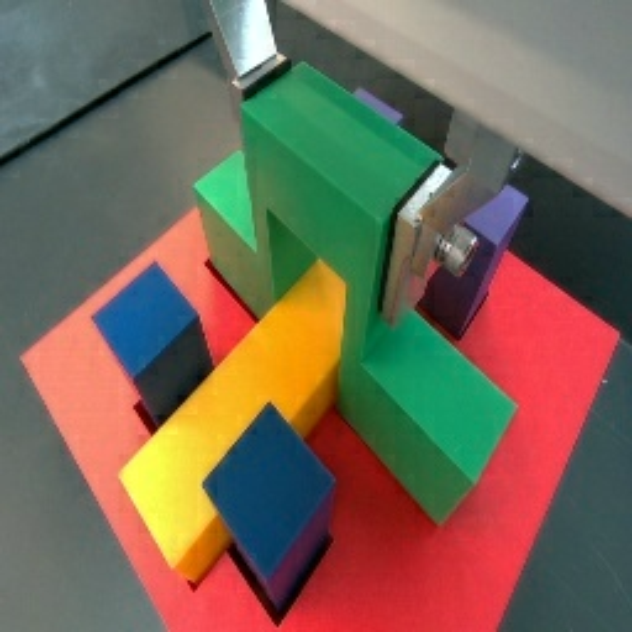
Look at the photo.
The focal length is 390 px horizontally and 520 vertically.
Camera-to-surface at (490, 20) range? Give it in centimetres. Return JSON. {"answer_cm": 6.5}
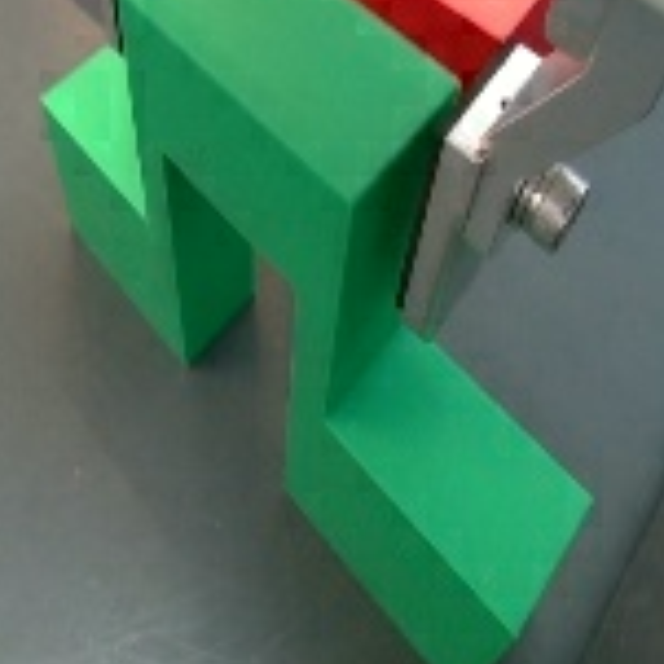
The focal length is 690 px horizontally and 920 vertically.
Camera-to-surface at (296, 353) range? Give it in centimetres. Return JSON. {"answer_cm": 14.9}
